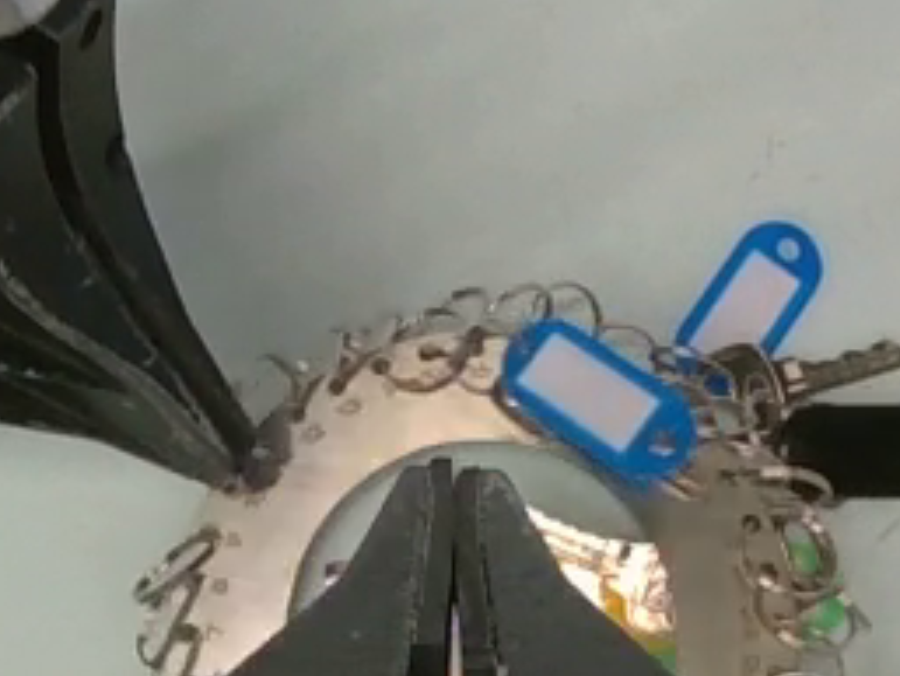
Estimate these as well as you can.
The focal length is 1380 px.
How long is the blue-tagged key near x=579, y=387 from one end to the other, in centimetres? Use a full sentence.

The length of the blue-tagged key near x=579, y=387 is about 4.8 centimetres.

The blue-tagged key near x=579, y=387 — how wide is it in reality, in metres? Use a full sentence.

The span of the blue-tagged key near x=579, y=387 from edge to edge is 0.024 metres.

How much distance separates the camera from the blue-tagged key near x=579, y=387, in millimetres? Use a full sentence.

From the lens, the blue-tagged key near x=579, y=387 is about 314 millimetres away.

